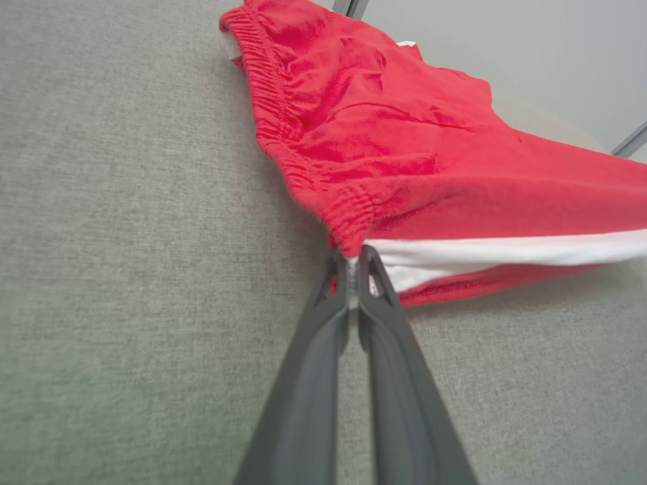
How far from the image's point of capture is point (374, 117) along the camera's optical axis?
0.602 ft

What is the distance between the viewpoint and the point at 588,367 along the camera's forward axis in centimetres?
17.3

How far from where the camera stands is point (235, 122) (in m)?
0.18

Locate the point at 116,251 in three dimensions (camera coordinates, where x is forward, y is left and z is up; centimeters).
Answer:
(12.7, 7.5, -0.3)

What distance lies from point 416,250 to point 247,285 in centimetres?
6.8

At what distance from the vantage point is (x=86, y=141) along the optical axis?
5.75 inches

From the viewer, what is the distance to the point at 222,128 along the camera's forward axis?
17.7 centimetres

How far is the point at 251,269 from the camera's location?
140 mm

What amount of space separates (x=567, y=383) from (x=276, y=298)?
16.1 centimetres

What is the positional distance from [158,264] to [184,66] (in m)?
0.13

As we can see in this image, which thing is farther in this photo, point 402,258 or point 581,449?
point 581,449

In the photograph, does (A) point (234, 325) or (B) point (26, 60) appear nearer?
(A) point (234, 325)

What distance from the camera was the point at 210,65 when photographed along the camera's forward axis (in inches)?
8.15

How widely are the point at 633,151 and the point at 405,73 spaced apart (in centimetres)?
123.0

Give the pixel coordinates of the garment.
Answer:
(401, 155)

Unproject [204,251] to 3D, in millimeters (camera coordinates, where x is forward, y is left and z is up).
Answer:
(137, 47, -4)

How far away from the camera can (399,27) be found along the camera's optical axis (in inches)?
25.88

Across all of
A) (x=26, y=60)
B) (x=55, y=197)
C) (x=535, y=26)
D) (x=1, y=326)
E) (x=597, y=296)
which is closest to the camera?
(x=1, y=326)
